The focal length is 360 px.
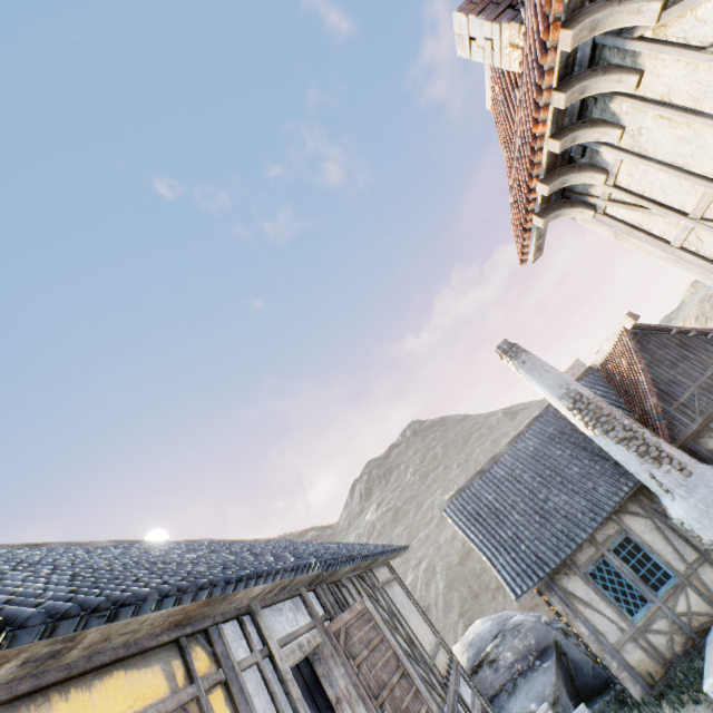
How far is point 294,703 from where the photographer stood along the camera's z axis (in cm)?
364

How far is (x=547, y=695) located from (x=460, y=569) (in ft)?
126

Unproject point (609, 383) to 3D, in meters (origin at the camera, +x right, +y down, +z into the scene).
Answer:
(8.63, 0.93, 12.14)

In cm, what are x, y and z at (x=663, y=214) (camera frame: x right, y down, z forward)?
(325, -150, 377)

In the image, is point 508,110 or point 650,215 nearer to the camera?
point 650,215

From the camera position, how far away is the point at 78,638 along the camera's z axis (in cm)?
208

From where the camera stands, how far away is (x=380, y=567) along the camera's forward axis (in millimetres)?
9844

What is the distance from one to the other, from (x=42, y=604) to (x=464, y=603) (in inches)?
1770

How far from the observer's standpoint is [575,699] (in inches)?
371

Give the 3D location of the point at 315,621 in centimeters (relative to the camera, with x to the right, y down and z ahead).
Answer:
(-58, 378, 509)

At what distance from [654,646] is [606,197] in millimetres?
10413

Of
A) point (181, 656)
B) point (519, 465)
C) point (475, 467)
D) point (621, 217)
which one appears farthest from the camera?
point (475, 467)

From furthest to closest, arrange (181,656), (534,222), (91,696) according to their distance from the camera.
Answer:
1. (534,222)
2. (181,656)
3. (91,696)

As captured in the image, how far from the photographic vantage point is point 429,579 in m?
45.6

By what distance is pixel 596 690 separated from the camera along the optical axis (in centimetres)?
952

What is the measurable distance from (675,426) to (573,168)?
29.3 ft

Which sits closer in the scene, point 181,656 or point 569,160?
point 181,656

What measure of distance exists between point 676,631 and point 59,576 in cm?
1223

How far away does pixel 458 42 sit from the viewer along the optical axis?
16.3ft

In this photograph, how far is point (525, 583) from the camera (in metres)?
9.23

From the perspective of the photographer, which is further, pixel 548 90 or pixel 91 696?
pixel 548 90

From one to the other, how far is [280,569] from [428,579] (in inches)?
1981

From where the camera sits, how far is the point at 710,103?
9.29 ft
